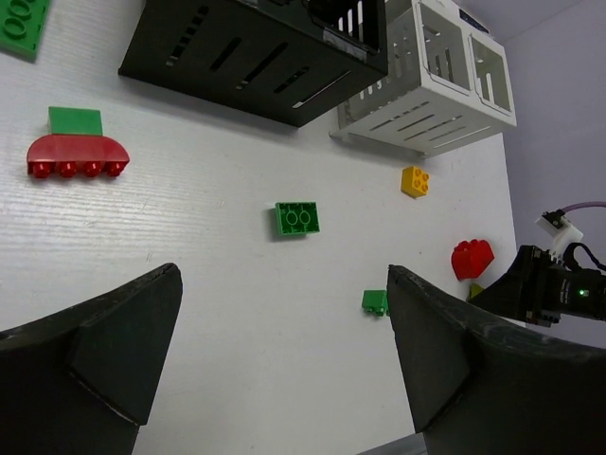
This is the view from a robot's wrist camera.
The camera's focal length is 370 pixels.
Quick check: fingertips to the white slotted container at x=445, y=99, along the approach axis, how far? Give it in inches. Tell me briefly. Around 9.9 inches forward.
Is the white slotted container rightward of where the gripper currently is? yes
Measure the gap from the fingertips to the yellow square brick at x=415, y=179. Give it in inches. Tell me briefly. About 15.5 inches.
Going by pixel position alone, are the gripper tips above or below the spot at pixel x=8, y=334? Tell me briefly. The gripper tips appear above the spot at pixel x=8, y=334 in the frame.
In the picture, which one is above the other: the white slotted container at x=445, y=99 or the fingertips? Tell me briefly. In the picture, the white slotted container at x=445, y=99 is above the fingertips.
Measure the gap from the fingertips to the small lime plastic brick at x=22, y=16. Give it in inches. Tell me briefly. roughly 11.1 inches
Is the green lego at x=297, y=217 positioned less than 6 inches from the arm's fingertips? no
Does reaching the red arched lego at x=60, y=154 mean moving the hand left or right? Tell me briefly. Easy: left.
